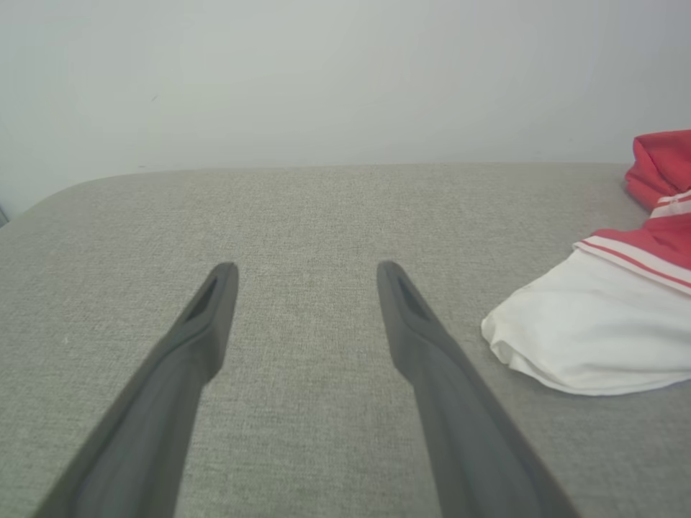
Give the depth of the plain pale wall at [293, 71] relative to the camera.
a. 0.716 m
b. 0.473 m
b. 0.473 m
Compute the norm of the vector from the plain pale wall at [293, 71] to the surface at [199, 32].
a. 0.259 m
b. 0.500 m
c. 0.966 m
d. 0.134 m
d. 0.134 m
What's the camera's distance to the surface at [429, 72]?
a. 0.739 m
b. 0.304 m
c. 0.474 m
c. 0.474 m
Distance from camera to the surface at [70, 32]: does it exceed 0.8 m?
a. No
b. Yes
a. No
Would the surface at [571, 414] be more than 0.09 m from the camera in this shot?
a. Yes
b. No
a. Yes
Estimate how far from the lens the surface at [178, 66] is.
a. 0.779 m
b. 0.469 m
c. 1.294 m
b. 0.469 m
